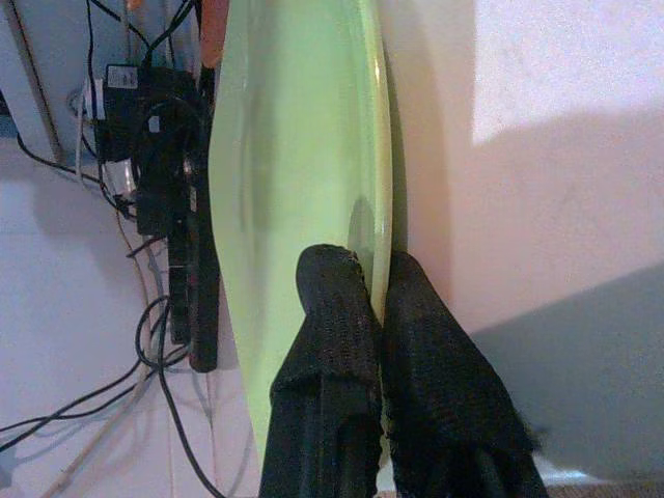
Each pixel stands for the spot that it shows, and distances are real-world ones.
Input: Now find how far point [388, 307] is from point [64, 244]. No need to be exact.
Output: I get 0.64 metres.
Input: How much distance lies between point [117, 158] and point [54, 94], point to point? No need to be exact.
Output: Close to 0.16 metres.
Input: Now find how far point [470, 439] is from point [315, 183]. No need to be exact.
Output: roughly 0.10 metres
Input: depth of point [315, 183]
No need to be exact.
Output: About 0.14 metres.
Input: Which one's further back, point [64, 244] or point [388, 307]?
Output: It would be point [64, 244].
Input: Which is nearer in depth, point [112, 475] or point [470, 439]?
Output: Point [470, 439] is in front.
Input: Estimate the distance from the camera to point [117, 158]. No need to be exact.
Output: Around 0.51 metres.
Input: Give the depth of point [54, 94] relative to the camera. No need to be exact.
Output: I'd say 0.56 metres.
